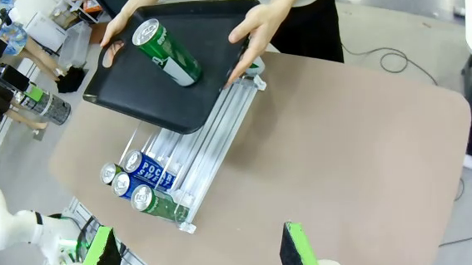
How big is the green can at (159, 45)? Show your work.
Real size ≈ 13.9 cm
Endpoints: (139, 25), (195, 81)
Size in the image = sqrt((195 - 139)^2 + (81 - 25)^2) = 79 px
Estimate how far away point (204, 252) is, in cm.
60.4
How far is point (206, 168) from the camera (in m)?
0.68
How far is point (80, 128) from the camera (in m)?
1.04
